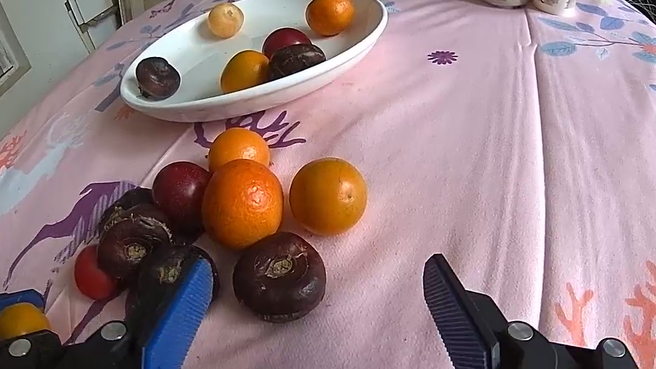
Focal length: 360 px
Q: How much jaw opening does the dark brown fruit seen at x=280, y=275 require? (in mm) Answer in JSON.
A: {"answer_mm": 40}
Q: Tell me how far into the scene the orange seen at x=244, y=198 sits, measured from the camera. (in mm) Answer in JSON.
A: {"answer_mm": 156}
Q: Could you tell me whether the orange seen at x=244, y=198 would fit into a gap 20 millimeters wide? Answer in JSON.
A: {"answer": false}
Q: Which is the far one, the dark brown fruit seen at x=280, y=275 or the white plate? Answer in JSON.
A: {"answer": "white plate"}
